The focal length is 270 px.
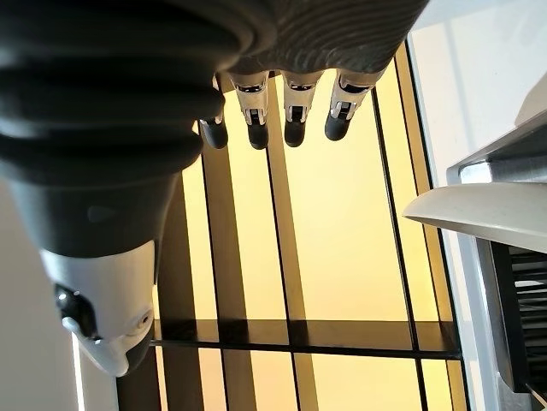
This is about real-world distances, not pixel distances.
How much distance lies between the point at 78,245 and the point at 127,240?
0.41 inches

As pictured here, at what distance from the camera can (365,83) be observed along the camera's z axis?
11.3 cm

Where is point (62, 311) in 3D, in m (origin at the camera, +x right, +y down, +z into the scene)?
(-0.054, 0.025, 0.074)

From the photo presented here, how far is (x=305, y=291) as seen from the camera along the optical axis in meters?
0.747

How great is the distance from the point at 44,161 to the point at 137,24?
1.16 inches

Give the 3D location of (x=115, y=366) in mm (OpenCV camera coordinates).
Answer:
(-48, 49, 89)

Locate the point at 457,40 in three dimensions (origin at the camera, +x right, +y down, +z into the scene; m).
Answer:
(0.299, -0.269, 0.407)

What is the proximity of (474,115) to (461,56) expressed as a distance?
9.3cm

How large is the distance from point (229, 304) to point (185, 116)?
2.614ft

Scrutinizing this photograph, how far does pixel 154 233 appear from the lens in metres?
0.072

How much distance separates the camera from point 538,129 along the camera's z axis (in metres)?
0.174

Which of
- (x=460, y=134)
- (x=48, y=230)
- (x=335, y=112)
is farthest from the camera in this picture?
(x=460, y=134)

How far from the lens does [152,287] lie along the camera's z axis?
8.4 cm

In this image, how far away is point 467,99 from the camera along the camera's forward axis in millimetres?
405

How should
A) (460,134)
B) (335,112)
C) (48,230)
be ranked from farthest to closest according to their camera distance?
(460,134)
(335,112)
(48,230)

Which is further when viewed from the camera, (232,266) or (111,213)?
(232,266)

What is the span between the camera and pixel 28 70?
0.043m

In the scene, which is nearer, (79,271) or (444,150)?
(79,271)

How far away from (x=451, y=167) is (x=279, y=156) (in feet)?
1.473

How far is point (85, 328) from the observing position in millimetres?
78

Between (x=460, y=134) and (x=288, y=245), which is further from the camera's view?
(x=288, y=245)

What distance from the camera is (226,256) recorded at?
0.802 metres

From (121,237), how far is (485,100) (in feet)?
1.630
